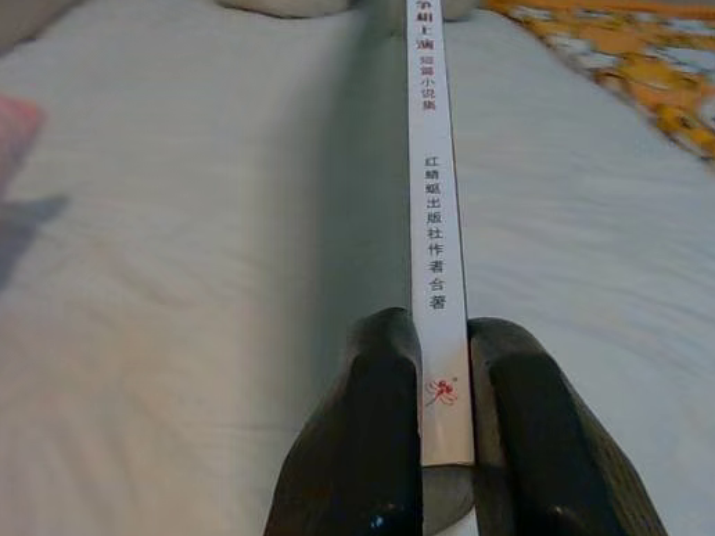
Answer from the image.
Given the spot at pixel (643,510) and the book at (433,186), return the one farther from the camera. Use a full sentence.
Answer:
Of the spot at pixel (643,510) and the book at (433,186), the one farther from the camera is the book at (433,186).
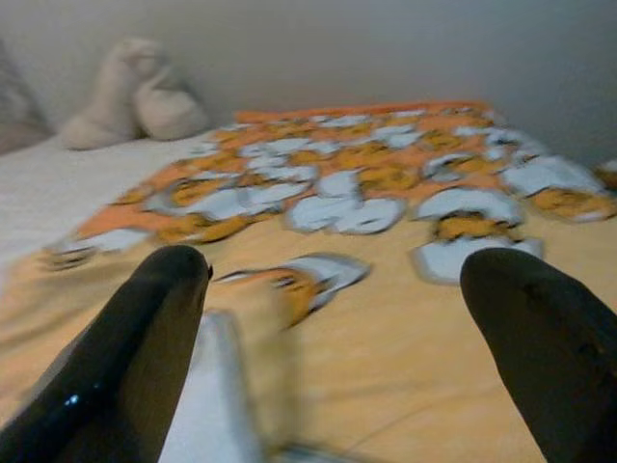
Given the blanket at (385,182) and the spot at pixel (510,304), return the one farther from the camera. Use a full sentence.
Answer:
Of the blanket at (385,182) and the spot at pixel (510,304), the one farther from the camera is the blanket at (385,182).
